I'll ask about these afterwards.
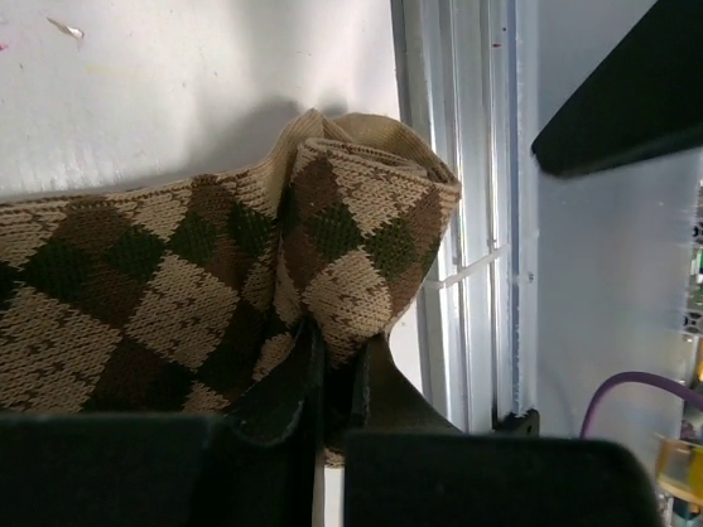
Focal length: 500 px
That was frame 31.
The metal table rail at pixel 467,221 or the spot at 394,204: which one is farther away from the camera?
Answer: metal table rail at pixel 467,221
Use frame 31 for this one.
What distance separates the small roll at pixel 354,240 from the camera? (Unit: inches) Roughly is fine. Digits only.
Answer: 5
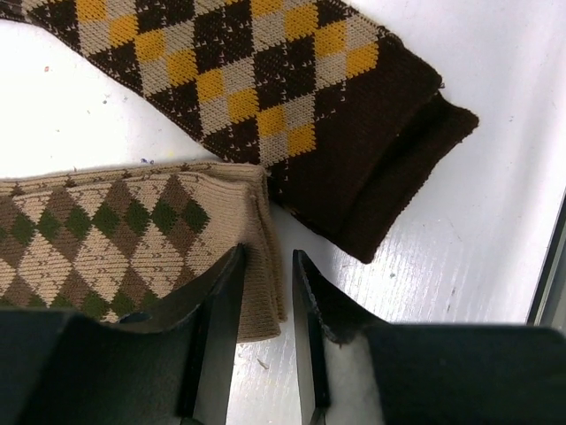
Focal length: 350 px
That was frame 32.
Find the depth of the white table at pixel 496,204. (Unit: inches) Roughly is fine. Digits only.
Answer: 6
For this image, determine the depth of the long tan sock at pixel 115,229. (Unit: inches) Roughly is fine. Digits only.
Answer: 6
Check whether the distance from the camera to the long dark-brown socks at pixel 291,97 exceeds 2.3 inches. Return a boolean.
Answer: true
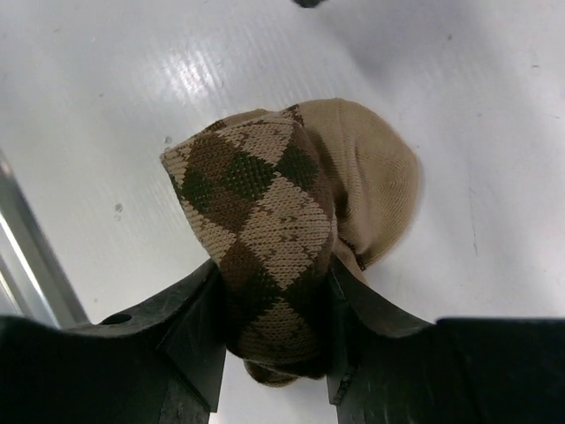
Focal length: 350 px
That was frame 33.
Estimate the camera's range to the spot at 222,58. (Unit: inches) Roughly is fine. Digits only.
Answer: 6
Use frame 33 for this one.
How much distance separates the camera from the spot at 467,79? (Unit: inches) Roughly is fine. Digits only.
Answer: 6
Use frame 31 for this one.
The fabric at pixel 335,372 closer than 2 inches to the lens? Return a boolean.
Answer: false
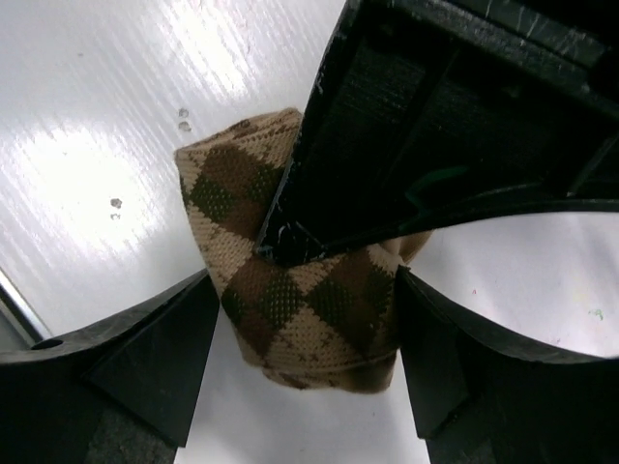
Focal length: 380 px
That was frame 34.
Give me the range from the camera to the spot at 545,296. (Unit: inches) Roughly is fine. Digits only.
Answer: 8
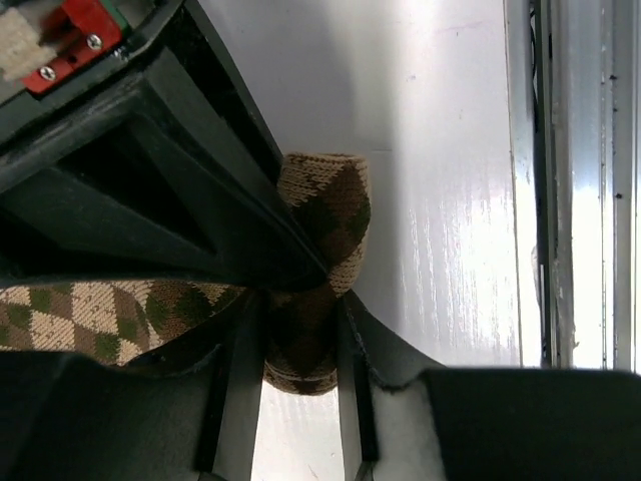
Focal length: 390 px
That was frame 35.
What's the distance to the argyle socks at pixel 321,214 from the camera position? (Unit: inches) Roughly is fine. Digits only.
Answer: 4
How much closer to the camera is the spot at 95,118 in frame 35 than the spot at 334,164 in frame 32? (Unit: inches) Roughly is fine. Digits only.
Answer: 3
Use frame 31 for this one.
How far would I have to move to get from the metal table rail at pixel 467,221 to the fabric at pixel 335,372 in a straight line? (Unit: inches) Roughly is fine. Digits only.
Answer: 6
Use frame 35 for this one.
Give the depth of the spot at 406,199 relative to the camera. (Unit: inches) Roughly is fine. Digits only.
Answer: 6
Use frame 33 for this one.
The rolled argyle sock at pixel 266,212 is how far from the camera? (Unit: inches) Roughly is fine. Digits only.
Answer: 4
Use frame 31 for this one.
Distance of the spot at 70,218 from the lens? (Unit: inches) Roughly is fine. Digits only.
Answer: 4
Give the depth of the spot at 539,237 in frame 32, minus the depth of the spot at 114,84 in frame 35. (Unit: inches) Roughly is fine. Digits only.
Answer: 3
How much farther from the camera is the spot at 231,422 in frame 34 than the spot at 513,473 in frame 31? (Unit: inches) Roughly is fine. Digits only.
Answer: 5
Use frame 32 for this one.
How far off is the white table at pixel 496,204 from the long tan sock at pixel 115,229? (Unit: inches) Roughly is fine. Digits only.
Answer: 6
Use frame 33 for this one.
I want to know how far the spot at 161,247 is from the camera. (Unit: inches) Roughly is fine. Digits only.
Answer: 7
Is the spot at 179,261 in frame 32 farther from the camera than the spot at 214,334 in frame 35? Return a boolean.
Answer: true
